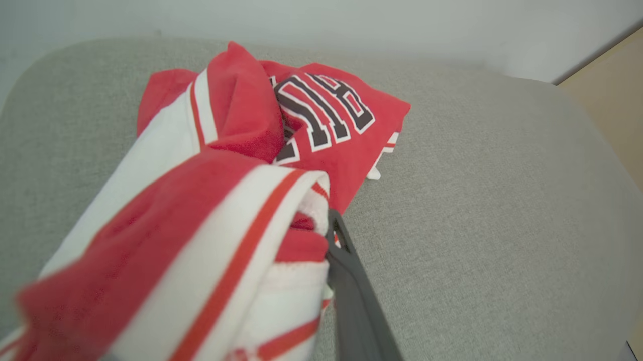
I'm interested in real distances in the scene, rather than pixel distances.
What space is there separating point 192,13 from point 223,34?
0.045 m

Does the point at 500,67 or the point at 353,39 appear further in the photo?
the point at 500,67

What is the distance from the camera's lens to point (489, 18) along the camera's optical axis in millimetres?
402

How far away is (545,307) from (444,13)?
433mm

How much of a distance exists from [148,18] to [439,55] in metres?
0.478

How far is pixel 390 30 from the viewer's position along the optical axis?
39.1 cm

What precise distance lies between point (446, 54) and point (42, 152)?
587 millimetres

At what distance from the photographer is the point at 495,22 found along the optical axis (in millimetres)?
412

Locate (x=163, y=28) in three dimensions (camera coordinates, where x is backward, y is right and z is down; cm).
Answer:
(-31.3, -20.1, -22.5)

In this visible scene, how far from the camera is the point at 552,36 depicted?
18.30 inches

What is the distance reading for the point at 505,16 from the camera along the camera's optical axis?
15.92 inches

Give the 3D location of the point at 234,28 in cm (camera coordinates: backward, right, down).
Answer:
(-33.6, -11.4, -23.9)

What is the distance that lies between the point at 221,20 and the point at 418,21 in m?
0.303

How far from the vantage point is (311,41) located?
38.1 centimetres

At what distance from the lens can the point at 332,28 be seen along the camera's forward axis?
0.370m

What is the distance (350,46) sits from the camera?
1.326 ft

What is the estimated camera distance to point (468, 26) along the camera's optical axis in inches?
16.16

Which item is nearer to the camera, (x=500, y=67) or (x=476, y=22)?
(x=476, y=22)

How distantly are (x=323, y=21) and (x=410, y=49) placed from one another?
0.178m

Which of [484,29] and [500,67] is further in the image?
[500,67]

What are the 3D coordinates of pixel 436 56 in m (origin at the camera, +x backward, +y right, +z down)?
(-0.461, 0.232, -0.276)
